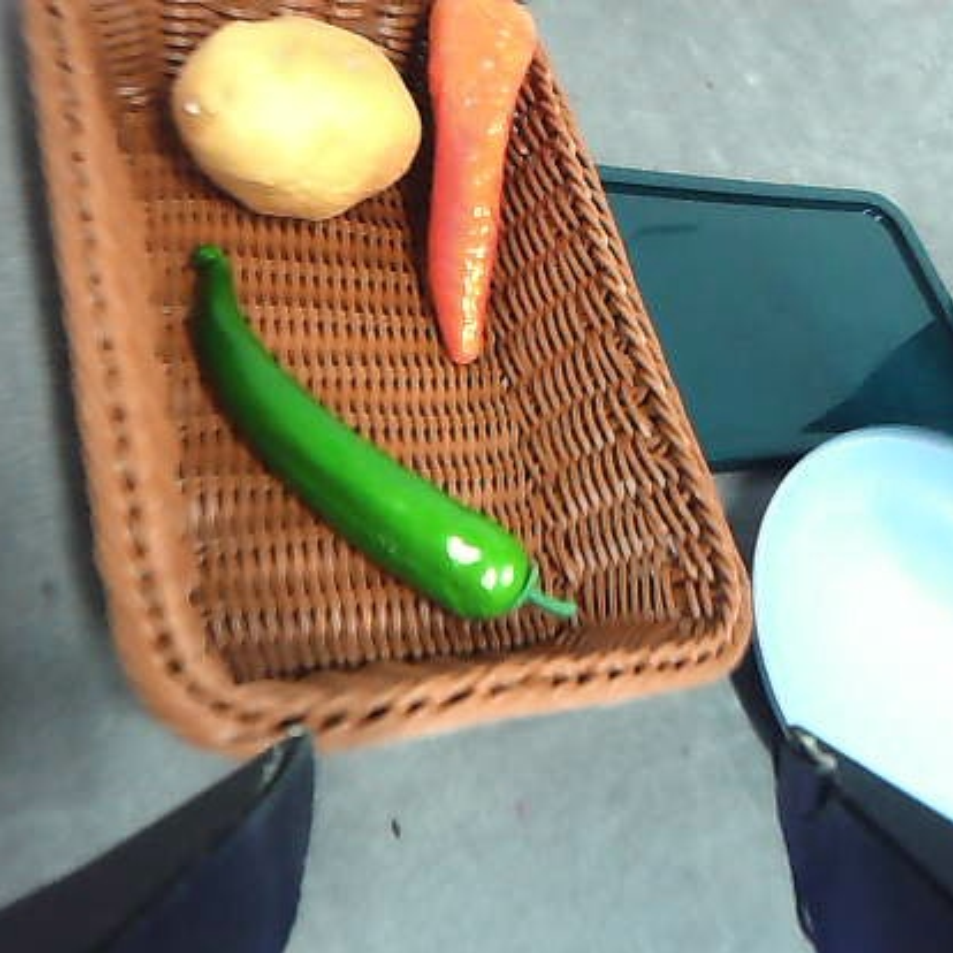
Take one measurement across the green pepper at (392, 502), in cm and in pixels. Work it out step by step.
Real size ≈ 14.5 cm
Edge pixels: (194, 308), (505, 612)
Size in the image = √((505 - 194)² + (612 - 308)²) = 435 px
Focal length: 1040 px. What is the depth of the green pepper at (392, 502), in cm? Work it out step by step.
Depth = focal length · real size / size in the image = 1040 · 14.5 / 435 = 34.7 cm
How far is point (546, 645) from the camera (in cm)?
33.0
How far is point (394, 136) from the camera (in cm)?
36.6
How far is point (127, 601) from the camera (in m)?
0.254
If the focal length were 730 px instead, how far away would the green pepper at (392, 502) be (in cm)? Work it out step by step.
Depth = focal length · real size / size in the image = 730 · 14.5 / 435 = 24.3 cm
